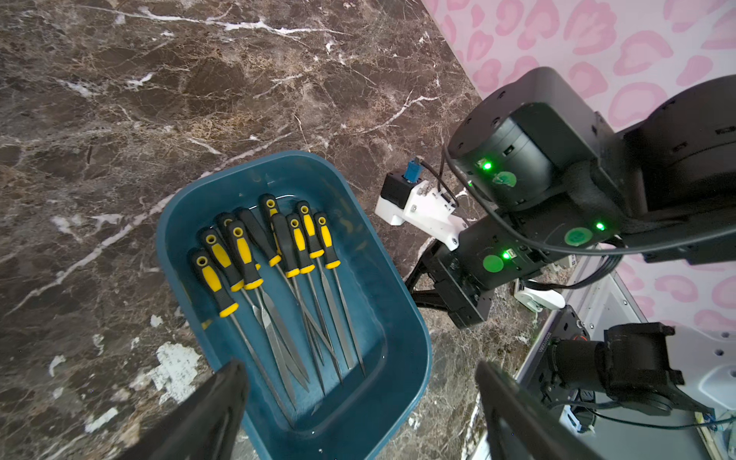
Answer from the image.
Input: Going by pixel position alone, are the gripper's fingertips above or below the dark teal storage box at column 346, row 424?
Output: Above.
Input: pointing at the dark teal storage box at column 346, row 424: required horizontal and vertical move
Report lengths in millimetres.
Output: Left by 13 millimeters; down by 181 millimeters.
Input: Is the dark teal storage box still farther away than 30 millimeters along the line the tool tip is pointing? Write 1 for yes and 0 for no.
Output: 1
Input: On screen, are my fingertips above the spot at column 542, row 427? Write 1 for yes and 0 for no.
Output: 1.
